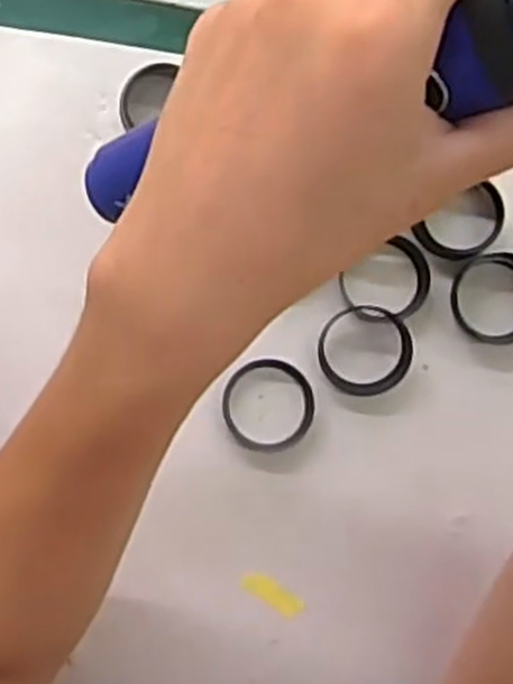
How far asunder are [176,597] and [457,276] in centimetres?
20.7

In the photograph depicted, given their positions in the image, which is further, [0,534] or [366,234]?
[0,534]

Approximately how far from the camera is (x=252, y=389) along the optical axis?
0.456 metres

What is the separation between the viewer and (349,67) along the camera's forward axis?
0.210 metres

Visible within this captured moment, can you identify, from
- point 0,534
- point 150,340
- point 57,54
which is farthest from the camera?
point 57,54

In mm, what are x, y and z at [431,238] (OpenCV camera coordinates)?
(85, -52, 451)

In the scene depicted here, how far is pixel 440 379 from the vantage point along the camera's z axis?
0.459 m

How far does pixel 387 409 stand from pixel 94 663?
18.5 centimetres

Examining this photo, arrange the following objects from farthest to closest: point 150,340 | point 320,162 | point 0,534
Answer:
point 0,534
point 150,340
point 320,162

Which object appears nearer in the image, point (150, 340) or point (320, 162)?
point (320, 162)

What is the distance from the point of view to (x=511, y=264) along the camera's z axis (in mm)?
458

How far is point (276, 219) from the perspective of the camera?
0.745ft

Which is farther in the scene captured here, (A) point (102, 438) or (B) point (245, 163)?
(A) point (102, 438)

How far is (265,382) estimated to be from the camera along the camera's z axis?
0.456 m

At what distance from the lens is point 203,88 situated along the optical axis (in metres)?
0.232

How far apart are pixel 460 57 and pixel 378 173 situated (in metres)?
0.035

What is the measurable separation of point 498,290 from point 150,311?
26.2 cm

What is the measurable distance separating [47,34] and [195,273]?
0.279 metres

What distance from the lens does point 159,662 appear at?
0.439 m

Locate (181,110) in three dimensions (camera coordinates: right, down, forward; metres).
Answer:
(-0.020, -0.062, 0.237)

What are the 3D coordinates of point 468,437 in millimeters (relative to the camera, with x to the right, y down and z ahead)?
(102, 46, 458)

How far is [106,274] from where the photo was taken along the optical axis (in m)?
0.250

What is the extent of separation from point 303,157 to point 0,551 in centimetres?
18.9
